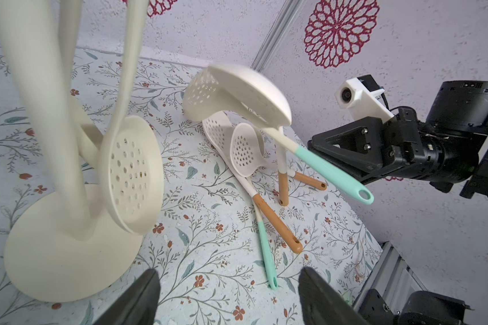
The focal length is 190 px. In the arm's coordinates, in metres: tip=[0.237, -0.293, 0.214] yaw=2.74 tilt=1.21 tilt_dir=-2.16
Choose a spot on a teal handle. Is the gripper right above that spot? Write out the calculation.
Teal handle: at (265, 247)
Going straight down, the gripper lands at: (159, 316)
Gap right in the image ≈ 0.167 m
Gap up in the image ≈ 0.103 m
Image right, in the arm's axes = (cos(yaw), sin(yaw)) = (cos(2.74), sin(2.74)) = (-0.920, 0.391)
Image up, in the arm's axes = (-sin(yaw), cos(yaw)) = (-0.391, -0.920)
Move = gap right * image right + gap up * image up = 0.167 * (-0.920, 0.391) + 0.103 * (-0.391, -0.920) = (-0.194, -0.029) m
Goal = tip + move = (0.237, -0.293) + (-0.194, -0.029) = (0.043, -0.322) m
Length of the move = sqrt((-0.194)^2 + (-0.029)^2) = 0.196 m
Lined up (within 0.02 m)? 0.196 >= 0.02, so no
